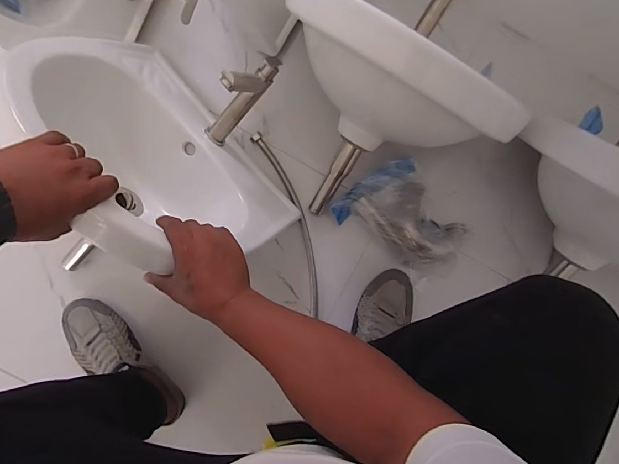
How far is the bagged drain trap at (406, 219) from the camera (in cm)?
73.3
